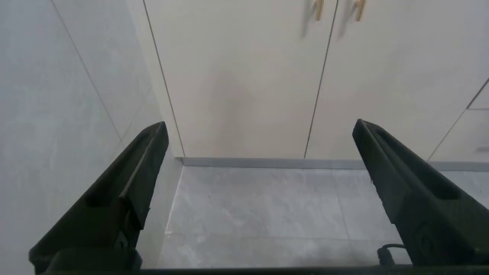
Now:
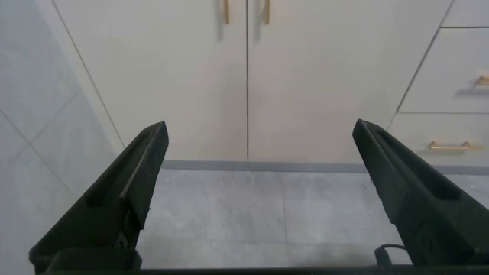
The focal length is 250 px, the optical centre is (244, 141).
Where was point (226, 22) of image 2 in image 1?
[317, 19]
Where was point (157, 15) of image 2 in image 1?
[247, 12]
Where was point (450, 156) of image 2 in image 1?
out of view
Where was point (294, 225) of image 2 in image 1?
[353, 221]
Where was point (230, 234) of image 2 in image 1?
[291, 231]
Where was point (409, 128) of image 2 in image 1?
[472, 124]
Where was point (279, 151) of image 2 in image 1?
[337, 148]
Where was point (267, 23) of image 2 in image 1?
[358, 20]
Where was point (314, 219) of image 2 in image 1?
[371, 215]
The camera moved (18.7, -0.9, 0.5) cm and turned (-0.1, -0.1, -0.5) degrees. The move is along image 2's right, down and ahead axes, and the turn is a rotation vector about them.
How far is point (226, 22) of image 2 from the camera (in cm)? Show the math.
Same point in image 1: (317, 19)
Lens distortion: small
Corrected for the turn = (317, 19) rotated by (0.1, 0.1, 0.5) degrees = (319, 19)
Parallax in x = 319 − 226 = 93 px
Pixels from centre = 319 − 244 = 75 px
Depth = (focal length × move right − pixels from centre × move ahead) / parallax = (250 × 18.7 − 75 × 0.5) / 93 = (4675 − 37.5) / 93 = 4637.5 / 93 = 49.9 cm
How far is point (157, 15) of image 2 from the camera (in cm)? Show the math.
Same point in image 1: (247, 12)
Lens distortion: small
Corrected for the turn = (247, 12) rotated by (0.1, 0.1, 0.5) degrees = (249, 11)
Parallax in x = 249 − 157 = 92 px
Pixels from centre = 249 − 244 = 5 px
Depth = (focal length × move right − pixels from centre × move ahead) / parallax = (250 × 18.7 − 5 × 0.5) / 92 = (4675 − 2.5) / 92 = 4672.5 / 92 = 50.8 cm
